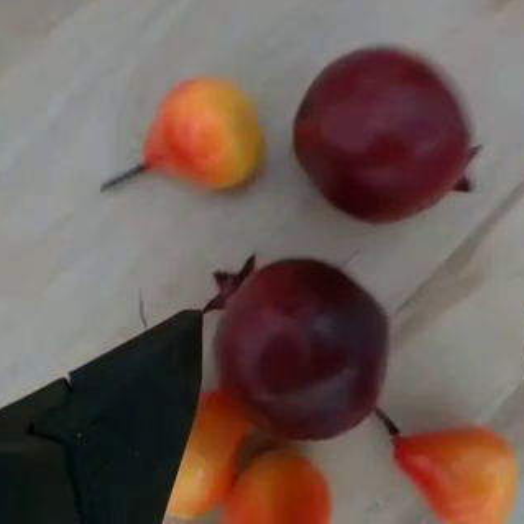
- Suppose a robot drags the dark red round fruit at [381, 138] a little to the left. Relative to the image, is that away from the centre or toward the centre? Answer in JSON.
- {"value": "toward the centre"}
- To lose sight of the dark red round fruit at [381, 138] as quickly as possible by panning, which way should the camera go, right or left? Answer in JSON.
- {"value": "left"}
